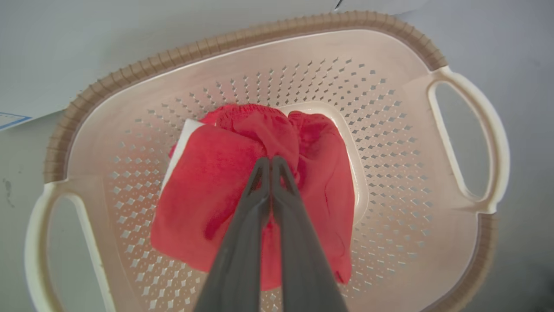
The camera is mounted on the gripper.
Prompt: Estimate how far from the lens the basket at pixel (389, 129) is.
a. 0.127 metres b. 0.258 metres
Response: b

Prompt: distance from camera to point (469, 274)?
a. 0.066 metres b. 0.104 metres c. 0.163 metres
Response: c

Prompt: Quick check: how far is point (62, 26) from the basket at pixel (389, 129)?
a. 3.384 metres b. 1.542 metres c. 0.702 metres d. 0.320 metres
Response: d

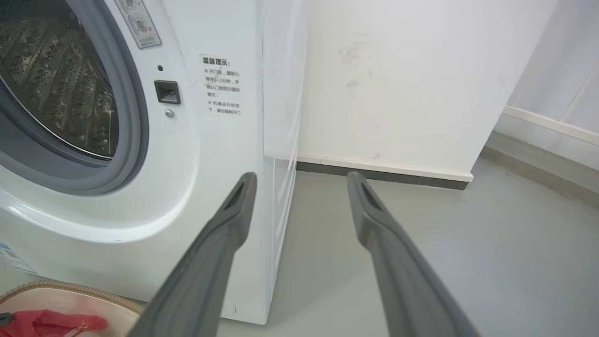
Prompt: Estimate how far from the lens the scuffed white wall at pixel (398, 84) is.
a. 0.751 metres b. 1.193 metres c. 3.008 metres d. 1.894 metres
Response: a

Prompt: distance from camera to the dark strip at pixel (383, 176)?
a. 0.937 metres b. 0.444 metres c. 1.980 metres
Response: a

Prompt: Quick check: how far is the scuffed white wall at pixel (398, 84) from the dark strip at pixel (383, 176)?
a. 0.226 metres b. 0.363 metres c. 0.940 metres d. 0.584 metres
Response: b

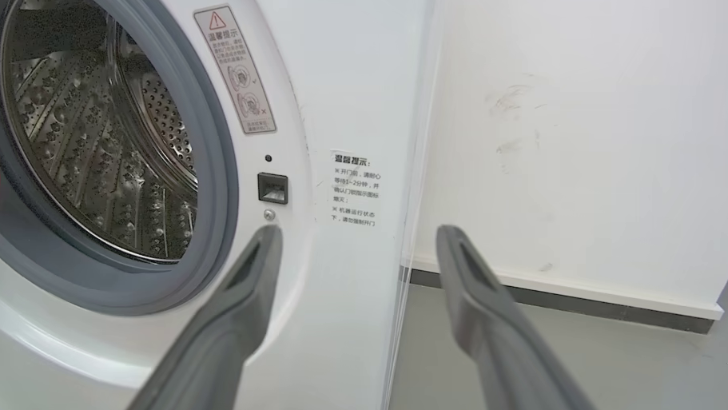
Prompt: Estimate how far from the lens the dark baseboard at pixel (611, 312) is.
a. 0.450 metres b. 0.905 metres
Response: b

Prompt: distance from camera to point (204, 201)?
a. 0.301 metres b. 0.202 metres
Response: a

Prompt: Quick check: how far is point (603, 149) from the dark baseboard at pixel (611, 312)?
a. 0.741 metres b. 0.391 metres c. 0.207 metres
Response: b

